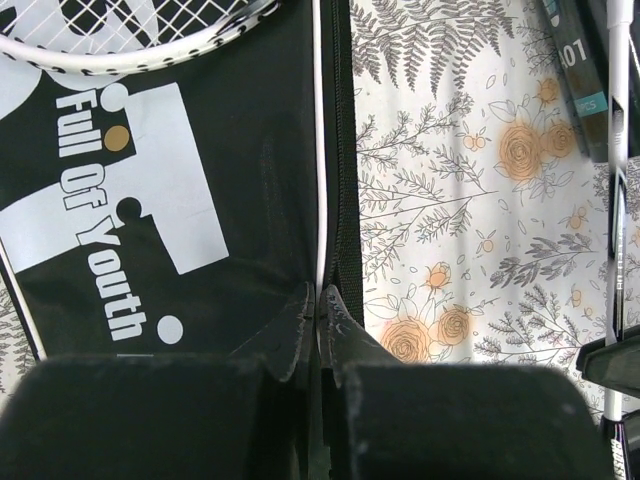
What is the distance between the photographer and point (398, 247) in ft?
0.865

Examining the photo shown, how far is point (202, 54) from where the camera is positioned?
0.647 feet

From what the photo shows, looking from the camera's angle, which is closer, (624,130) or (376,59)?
(624,130)

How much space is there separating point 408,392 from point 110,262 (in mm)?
191

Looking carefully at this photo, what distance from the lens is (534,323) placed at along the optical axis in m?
0.303

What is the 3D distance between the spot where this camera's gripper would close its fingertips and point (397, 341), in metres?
0.136

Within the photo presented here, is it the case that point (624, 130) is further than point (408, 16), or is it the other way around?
point (408, 16)

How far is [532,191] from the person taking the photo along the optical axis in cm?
29.9

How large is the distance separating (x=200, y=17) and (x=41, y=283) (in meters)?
0.155

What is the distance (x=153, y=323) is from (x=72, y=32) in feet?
0.491

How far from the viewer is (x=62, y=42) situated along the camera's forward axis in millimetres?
191

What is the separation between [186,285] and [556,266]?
279mm

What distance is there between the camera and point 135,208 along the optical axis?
0.192 meters

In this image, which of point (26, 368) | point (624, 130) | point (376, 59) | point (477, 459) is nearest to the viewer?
point (477, 459)

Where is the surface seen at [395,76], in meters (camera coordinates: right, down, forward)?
(0.050, -0.112, 0.260)

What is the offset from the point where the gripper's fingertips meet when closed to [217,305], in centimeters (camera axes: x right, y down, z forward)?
(-4.8, 1.0, 3.8)

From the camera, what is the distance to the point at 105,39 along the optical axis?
0.636 feet

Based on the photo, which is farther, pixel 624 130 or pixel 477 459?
pixel 624 130

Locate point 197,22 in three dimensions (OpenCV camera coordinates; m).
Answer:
(-0.064, -0.115, 0.200)

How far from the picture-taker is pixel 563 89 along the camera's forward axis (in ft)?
1.003

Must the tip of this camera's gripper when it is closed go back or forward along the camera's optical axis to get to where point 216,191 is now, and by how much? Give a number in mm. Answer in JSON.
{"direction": "forward", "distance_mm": 44}

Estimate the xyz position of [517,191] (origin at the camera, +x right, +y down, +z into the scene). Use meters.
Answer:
(0.149, -0.040, 0.294)

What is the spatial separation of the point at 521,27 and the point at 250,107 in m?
0.230

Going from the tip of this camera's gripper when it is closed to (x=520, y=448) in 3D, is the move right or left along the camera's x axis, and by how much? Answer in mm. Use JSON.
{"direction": "right", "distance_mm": 17}

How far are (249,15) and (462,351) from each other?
254 mm

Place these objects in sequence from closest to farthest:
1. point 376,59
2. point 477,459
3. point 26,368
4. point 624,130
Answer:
point 477,459, point 624,130, point 26,368, point 376,59

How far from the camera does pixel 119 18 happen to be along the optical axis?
0.639ft
